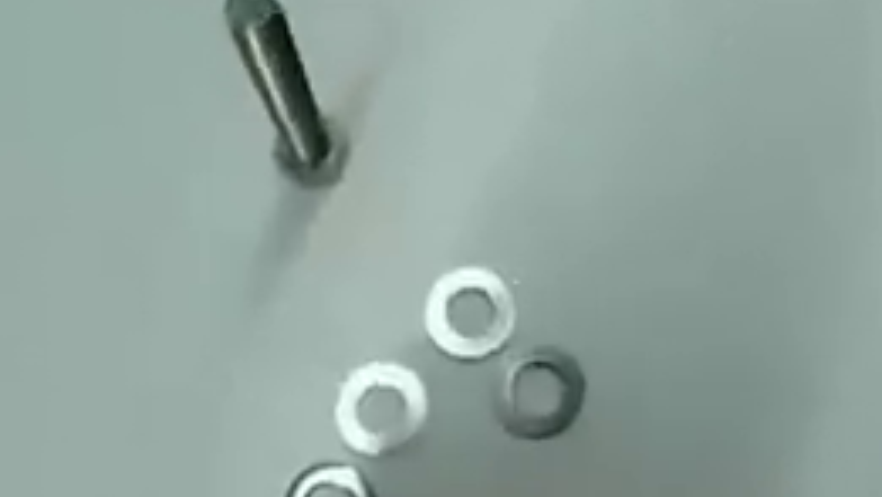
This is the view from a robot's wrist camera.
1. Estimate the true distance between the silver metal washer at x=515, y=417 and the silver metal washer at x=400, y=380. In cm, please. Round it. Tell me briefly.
Around 3 centimetres, point to point.
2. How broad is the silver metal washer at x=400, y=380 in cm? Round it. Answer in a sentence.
I'd say 2 centimetres.
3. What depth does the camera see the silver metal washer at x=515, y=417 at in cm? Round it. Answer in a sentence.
The depth is 15 centimetres.
